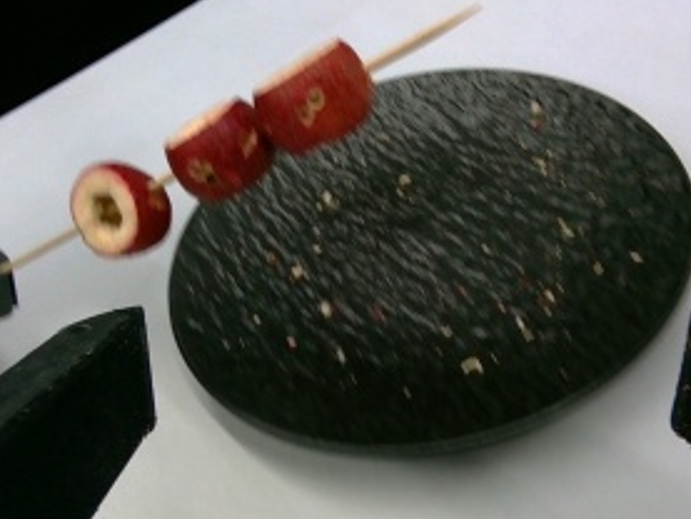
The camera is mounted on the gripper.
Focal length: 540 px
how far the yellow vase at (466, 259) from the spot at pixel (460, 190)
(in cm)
Not found

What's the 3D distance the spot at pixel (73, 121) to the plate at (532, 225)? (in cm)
37.8 cm

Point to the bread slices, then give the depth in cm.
Not in the image

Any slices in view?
Yes

